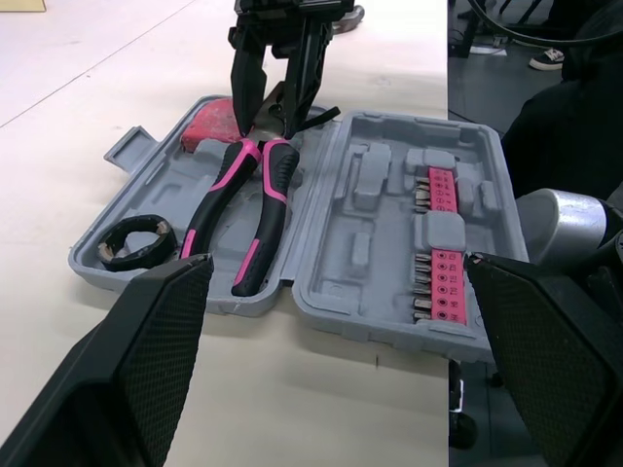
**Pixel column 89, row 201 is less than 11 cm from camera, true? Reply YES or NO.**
NO

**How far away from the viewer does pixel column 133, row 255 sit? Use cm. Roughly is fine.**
around 21 cm

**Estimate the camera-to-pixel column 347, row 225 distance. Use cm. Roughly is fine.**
around 24 cm

